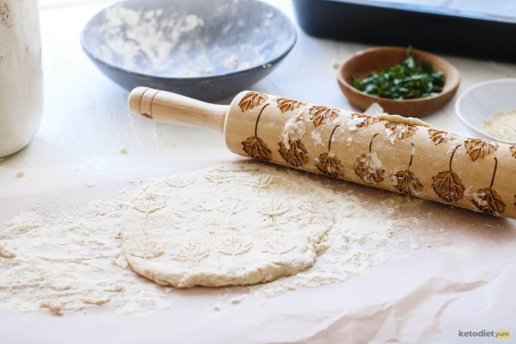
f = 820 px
Query: How far back from the lens is the chopped green herb at pixel (403, 80)?
[a] 0.803 meters [b] 1.136 meters
Result: [a] 0.803 meters
Query: Give me the width of the wooden rolling pin handle at pixel (177, 109), please.
[a] 0.025 meters [b] 0.039 meters
Result: [a] 0.025 meters
Query: I'm curious how long the wooden rolling pin handle at pixel (177, 109) is.
[a] 0.124 meters [b] 0.275 meters [c] 0.185 meters [d] 0.084 meters
Result: [d] 0.084 meters
Query: What is the length of the chopped green herb at pixel (403, 80) at its widest or tallest, whichever is longer?
[a] 0.043 meters [b] 0.062 meters [c] 0.089 meters
Result: [c] 0.089 meters
Query: How long is the rolled out dough disc at pixel (227, 225) in actual size?
[a] 0.274 meters [b] 0.165 meters
Result: [b] 0.165 meters
Query: How far is the chopped green herb at pixel (403, 80) located from the wooden rolling pin handle at pixel (177, 109)?
[a] 0.334 meters [b] 0.237 meters
Result: [b] 0.237 meters
Query: Give me the depth of the wooden rolling pin handle at pixel (177, 109).
[a] 0.332 meters [b] 0.700 meters [c] 0.157 meters
Result: [b] 0.700 meters
